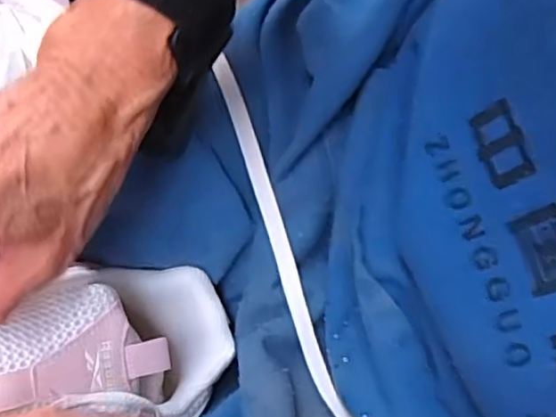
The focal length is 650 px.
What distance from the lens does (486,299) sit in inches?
10.22

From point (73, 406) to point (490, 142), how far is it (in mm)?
193

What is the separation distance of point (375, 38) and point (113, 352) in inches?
7.70

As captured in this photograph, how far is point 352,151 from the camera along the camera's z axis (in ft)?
1.11

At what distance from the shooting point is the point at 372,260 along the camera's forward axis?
12.22 inches

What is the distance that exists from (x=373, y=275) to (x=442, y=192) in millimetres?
55

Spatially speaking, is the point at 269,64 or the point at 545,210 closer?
the point at 545,210

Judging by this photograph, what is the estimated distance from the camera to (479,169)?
0.26m

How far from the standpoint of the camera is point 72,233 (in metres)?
0.23

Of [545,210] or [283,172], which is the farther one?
[283,172]

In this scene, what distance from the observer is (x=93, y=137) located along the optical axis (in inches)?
8.84

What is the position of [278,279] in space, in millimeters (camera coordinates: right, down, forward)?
(-2, 36, 330)

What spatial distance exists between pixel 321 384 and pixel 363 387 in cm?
2.2

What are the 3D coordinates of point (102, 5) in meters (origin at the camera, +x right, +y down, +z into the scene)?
(-0.064, -0.074, 0.232)

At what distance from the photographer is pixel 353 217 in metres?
0.33

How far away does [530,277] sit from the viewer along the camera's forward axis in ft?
0.82

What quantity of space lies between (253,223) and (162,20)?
129 mm

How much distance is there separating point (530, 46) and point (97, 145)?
0.486 ft

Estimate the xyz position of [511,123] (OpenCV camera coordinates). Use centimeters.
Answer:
(7.9, -2.9, 25.3)

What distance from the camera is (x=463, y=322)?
265 millimetres
